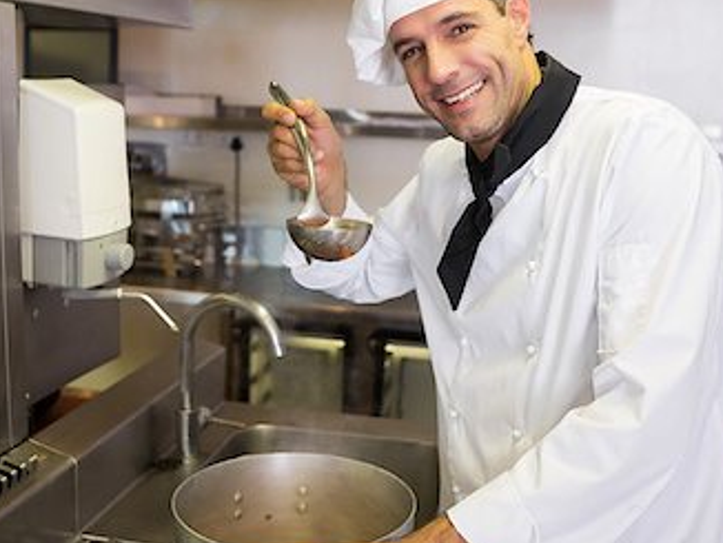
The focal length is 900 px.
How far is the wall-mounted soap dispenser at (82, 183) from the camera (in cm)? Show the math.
Endpoints: (72, 78), (78, 289)
True span ≈ 33.7 cm
Span in the image = √((78 − 72)² + (289 − 78)²) = 211 px
Depth = focal length × true span / span in the image = 900 × 33.7 / 211 = 143.7 cm
